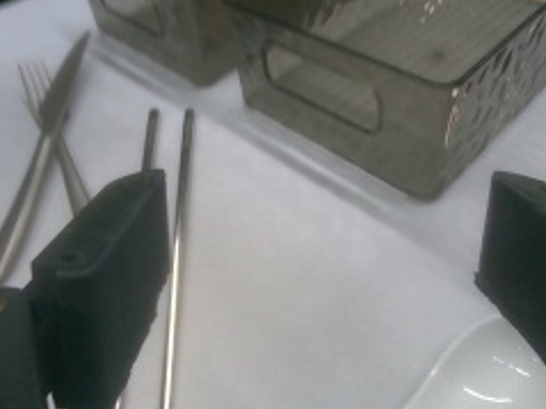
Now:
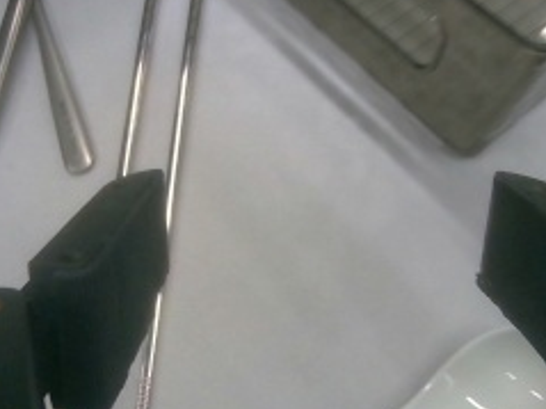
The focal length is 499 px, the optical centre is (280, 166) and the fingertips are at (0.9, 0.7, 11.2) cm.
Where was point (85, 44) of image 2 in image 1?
[99, 166]
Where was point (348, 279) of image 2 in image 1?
[340, 312]
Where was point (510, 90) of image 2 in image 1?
[437, 129]
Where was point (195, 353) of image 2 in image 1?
[207, 394]
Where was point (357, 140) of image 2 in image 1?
[333, 203]
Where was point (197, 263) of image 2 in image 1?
[204, 320]
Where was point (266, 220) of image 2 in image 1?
[262, 275]
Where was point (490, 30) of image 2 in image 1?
[407, 83]
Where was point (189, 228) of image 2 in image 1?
[196, 291]
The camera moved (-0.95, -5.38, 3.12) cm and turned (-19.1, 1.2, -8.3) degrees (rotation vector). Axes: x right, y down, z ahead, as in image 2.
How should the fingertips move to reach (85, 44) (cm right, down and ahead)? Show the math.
In image 1: (99, 166)
Lens distortion: small
With the camera's turn undone = (99, 166) rotated by (19.1, -1.2, 8.3) degrees = (89, -37)
Shift in y = -37 - 44 = -81 px
Pixels from centre = -37 - 166 = -203 px
Depth = (focal length * move down - pixels from centre * move ahead) / shift = (499 * (-5.38) - (-203) * 3.12) / (-81) = (-2684.62 - (-633.36)) / (-81) = -2051.26 / (-81) = 25.3 cm
Right of the camera = (x - centre x) * depth / focal length = (85 - 280) * 25.3 / 499 = -9.9 cm
Down from the camera = (y - centre y) * depth / focal length = (44 - 166) * 25.3 / 499 = -6.2 cm
From the fingertips = (right, down, depth) - fingertips = (-9.9, -6.2, 25.3) - (0.9, 0.7, 11.2) = (-10.8, -6.9, 14.1) cm
Between the fingers? no
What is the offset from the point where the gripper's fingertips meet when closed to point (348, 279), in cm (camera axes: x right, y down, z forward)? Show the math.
In image 1: (340, 312)
Lens distortion: small
With the camera's turn undone = (340, 312) rotated by (19.1, -1.2, 8.3) degrees = (318, 148)
Shift in y = 148 - 279 = -131 px
Pixels from centre = 148 - 166 = -18 px
Depth = (focal length * move down - pixels from centre * move ahead) / shift = (499 * (-5.38) - (-18) * 3.12) / (-131) = (-2684.62 - (-56.16)) / (-131) = -2628.46 / (-131) = 20.1 cm
Right of the camera = (x - centre x) * depth / focal length = (348 - 280) * 20.1 / 499 = 2.7 cm
Down from the camera = (y - centre y) * depth / focal length = (279 - 166) * 20.1 / 499 = 4.6 cm
From the fingertips = (right, down, depth) - fingertips = (2.7, 4.6, 20.1) - (0.9, 0.7, 11.2) = (1.8, 3.9, 8.9) cm
Between the fingers? no
